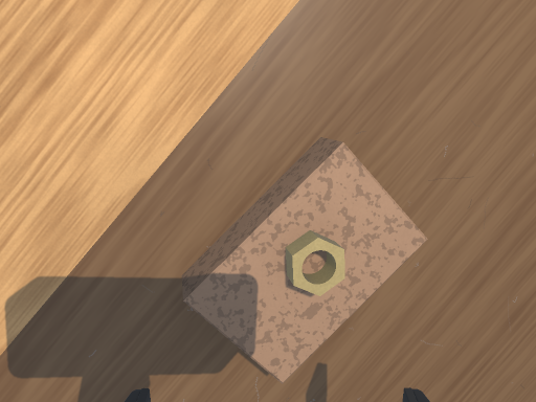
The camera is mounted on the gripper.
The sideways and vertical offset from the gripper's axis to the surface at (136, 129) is 4 cm left and 6 cm up.
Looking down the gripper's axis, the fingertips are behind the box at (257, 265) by 4 cm.
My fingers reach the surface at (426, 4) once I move 5 cm right, 10 cm up and 8 cm forward.
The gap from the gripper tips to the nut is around 4 cm.
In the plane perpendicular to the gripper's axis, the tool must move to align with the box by 1 cm left and 2 cm up.
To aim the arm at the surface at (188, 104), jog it 3 cm left and 6 cm up.
